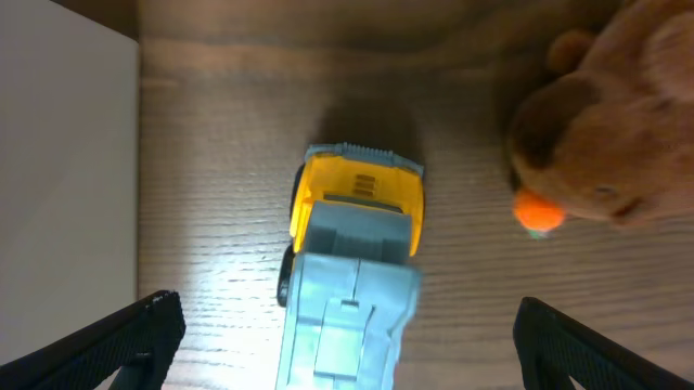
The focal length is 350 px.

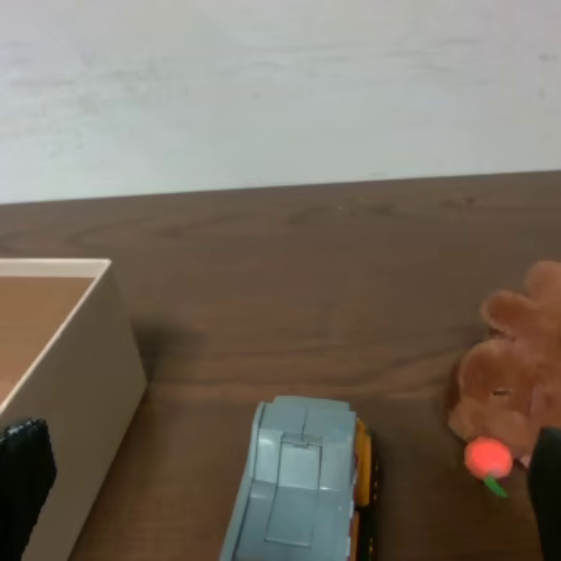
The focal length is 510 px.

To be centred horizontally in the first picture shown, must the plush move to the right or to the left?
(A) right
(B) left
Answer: (B) left
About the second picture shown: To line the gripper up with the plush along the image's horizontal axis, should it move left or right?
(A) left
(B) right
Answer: (B) right
